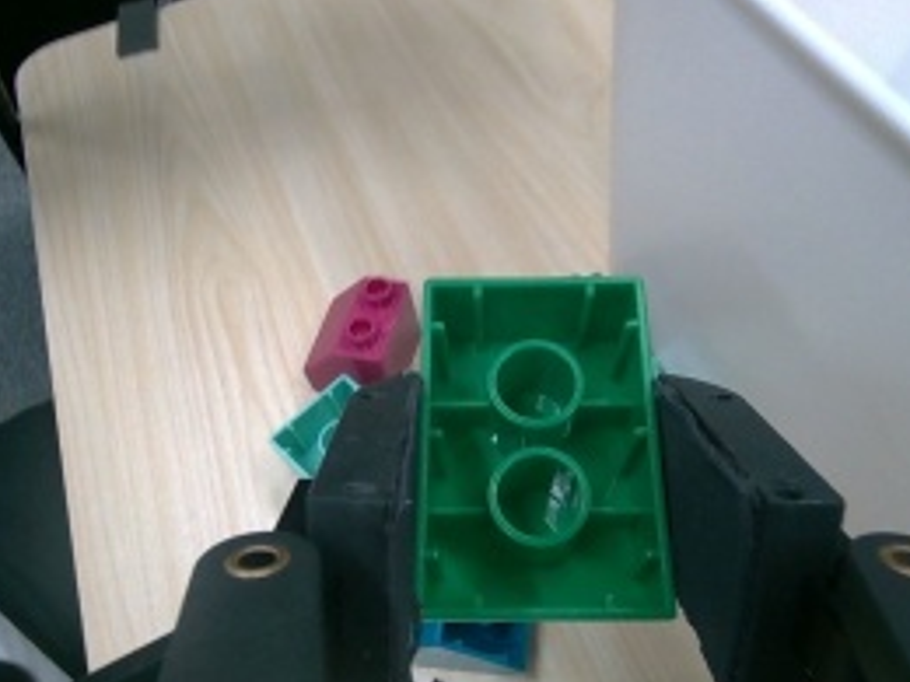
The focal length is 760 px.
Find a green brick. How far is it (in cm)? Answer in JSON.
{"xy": [540, 550], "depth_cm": 9.5}
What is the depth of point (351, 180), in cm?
32.0
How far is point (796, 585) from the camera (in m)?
0.073
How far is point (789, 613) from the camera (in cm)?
7.4
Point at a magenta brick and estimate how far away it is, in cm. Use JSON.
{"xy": [365, 341], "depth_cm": 23.6}
